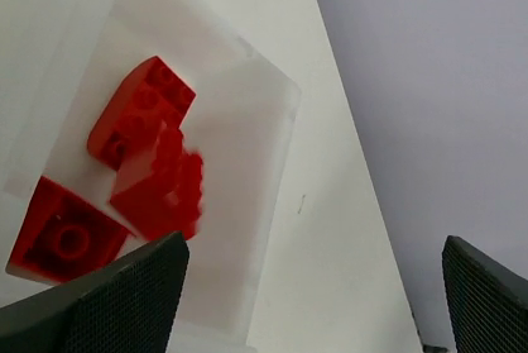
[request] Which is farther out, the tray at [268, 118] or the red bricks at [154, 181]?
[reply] For the tray at [268, 118] versus the red bricks at [154, 181], the deeper object is the tray.
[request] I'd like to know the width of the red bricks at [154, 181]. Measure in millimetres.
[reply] Side to side, the width of the red bricks at [154, 181] is about 47 mm.
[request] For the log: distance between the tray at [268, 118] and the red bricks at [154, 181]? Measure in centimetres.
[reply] Straight-line distance, the tray at [268, 118] to the red bricks at [154, 181]: 7.3 cm.
